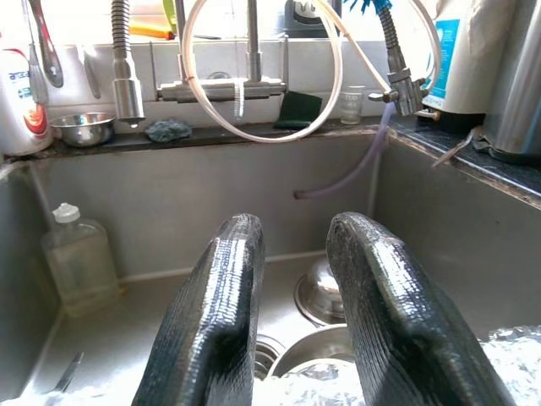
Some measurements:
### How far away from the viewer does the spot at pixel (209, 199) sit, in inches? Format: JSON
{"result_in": 20.9}

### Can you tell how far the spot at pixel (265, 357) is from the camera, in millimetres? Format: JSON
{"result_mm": 431}

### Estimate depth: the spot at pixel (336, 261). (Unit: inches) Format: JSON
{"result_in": 4.0}

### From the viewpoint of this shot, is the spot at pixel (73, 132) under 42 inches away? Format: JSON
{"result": true}

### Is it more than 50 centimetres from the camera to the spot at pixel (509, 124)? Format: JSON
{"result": false}

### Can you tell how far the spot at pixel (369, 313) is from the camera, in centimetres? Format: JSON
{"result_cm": 6.9}

